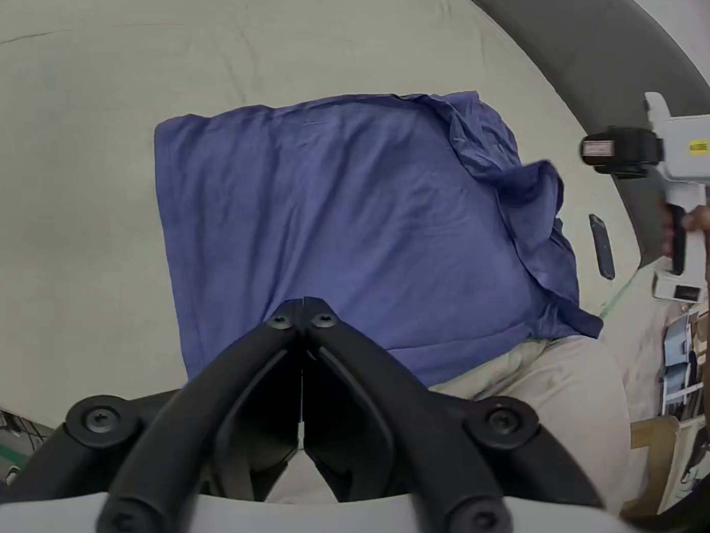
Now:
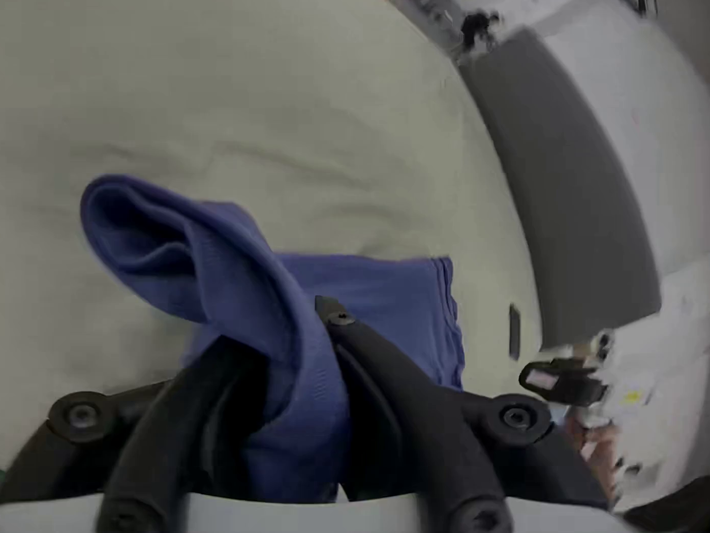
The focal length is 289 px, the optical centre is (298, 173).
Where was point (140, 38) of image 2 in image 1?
[138, 60]
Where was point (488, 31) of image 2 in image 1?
out of view
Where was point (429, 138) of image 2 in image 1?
[448, 58]
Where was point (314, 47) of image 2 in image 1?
[299, 14]
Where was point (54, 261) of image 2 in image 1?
[96, 239]
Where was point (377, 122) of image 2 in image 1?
[383, 57]
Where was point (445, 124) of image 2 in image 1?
[465, 43]
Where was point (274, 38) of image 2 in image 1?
[257, 20]
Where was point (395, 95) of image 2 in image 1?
[398, 30]
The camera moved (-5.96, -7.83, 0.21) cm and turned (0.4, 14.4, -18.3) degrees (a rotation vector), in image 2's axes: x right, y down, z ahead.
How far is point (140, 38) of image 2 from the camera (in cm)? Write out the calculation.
Same point in image 1: (138, 60)
Lens distortion: too large to triangulate
Depth ~ 30.7 cm
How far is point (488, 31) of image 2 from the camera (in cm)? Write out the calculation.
Same point in image 1: out of view, so can't triangulate
Depth ~ 428.8 cm
